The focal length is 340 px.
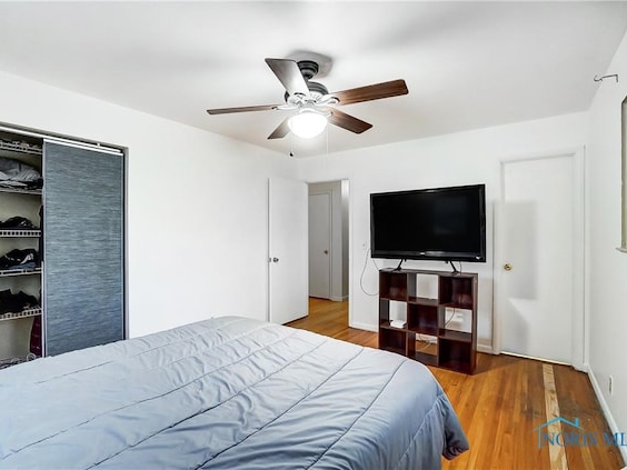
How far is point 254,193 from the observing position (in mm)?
4129

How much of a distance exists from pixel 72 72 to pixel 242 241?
7.43 ft

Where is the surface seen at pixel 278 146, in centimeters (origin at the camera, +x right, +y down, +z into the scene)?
(-45, -112, 421)

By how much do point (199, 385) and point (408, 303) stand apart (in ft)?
7.90

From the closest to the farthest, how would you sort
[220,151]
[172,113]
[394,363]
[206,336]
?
1. [394,363]
2. [206,336]
3. [172,113]
4. [220,151]

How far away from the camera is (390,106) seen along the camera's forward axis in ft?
9.46

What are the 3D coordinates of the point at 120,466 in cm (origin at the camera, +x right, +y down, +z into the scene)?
(-53, 63, 90)

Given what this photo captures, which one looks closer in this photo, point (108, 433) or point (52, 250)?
point (108, 433)

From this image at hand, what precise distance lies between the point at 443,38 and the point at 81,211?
9.14 ft

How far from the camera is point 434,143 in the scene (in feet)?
12.4

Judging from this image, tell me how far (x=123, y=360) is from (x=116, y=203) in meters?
1.70

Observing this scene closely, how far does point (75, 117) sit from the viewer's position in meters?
2.54

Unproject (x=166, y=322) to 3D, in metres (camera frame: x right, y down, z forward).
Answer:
(-1.42, 0.84, 3.18)

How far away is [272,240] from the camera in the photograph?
14.3 ft

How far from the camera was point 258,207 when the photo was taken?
4194 mm

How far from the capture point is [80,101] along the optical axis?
8.42ft

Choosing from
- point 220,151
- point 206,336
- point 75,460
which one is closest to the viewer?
point 75,460

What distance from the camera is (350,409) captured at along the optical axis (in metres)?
1.21

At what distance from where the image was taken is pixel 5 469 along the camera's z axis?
87cm

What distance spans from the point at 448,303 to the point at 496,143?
5.48ft

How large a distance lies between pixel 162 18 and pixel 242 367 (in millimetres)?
1762

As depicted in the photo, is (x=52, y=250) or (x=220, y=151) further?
(x=220, y=151)
